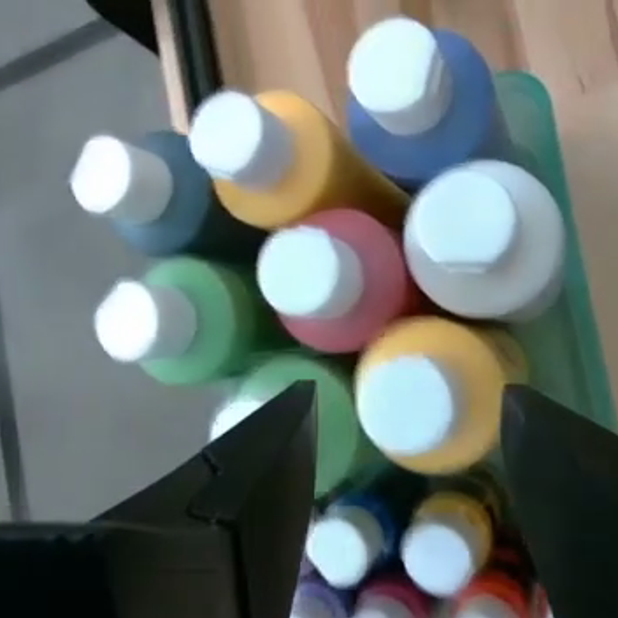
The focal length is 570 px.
Based on this wrist cam shot, is the white bottle @ (483, 229) left of where the TCP is now?
No.
Does the small mustard-yellow paint bottle @ (283, 165) lie on the left-hand or right-hand side of the gripper? Tell me briefly.
Left, as far as I can tell.
For the TCP to reach the pink bottle @ (339, 288), what translation is needed in the TCP frame? Reply in plain English.
1.6 cm left, 0.7 cm up and 6.5 cm forward to reach the pink bottle @ (339, 288).
In 3D, how far are the fingertips from the green bottle @ (186, 322)? Tell me briefly.
Something like 11.6 cm.
